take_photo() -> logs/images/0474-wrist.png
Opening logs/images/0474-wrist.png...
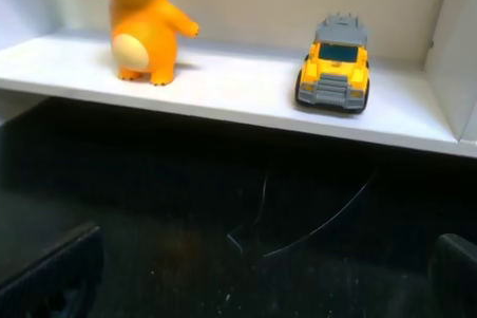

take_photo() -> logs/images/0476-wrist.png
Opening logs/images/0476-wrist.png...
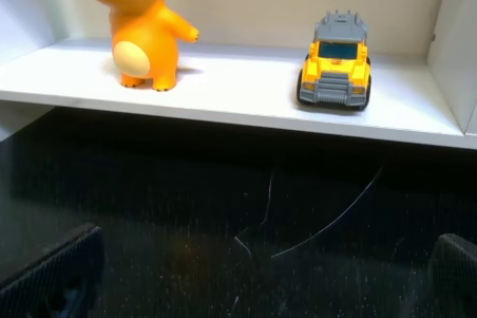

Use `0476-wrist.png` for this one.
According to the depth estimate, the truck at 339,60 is 28.6 cm from the camera.
